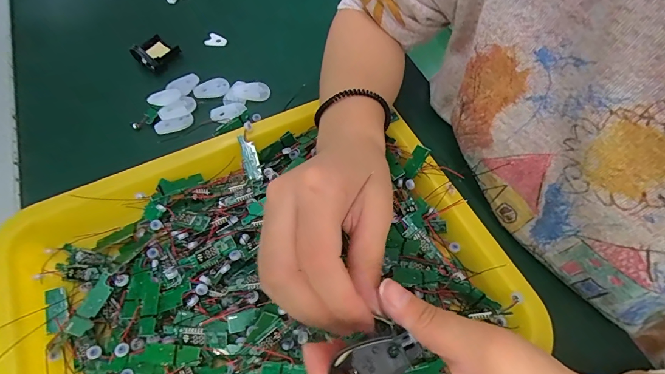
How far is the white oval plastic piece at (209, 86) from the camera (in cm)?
36.6
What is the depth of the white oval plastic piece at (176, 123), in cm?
34.1
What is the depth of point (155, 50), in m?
0.370
